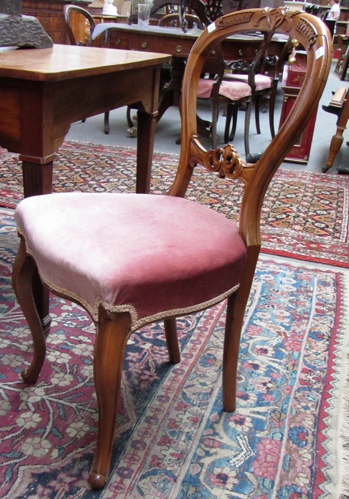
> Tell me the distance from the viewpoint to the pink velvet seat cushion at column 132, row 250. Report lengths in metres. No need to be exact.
1.4
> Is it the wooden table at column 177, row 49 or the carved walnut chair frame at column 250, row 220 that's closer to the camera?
carved walnut chair frame
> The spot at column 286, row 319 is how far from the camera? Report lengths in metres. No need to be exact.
2.2
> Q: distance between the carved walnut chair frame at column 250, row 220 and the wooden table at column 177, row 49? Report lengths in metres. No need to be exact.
2.4
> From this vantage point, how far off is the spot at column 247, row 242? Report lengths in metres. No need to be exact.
1.6
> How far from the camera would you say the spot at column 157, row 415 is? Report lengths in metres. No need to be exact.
1.7
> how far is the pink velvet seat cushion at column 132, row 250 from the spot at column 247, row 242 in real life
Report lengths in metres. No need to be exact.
0.3
